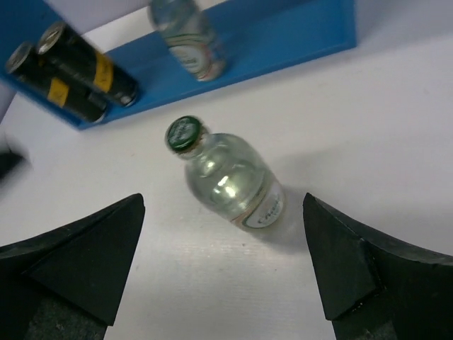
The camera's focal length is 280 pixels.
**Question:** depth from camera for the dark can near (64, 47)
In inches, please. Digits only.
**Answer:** 14.8

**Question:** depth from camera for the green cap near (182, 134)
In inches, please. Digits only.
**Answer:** 7.2

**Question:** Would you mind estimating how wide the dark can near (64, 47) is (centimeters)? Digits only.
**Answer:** 5.3

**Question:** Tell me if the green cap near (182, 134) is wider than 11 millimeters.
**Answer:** Yes.

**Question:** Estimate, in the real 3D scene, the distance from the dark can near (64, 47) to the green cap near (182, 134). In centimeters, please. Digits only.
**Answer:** 31.1

